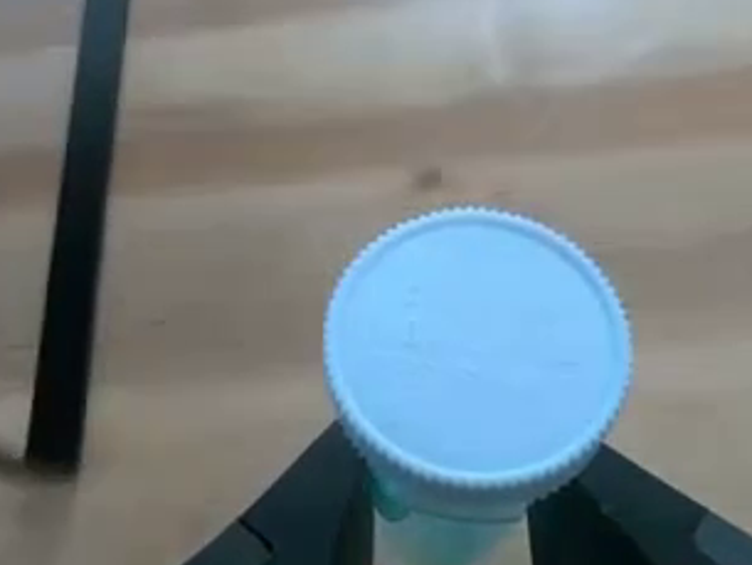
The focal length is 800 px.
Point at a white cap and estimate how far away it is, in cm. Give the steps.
Position in the image: (474, 321)
Opposite edges: (385, 233), (566, 479)
Size in the image = √((566 - 385)² + (479 - 233)²) = 305 px
Physical size ≈ 2.6 cm
Depth = focal length × physical size / size in the image = 800 × 2.6 / 305 = 6.8 cm
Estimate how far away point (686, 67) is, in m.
0.172
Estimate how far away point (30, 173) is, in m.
0.182
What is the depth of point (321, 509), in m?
0.076
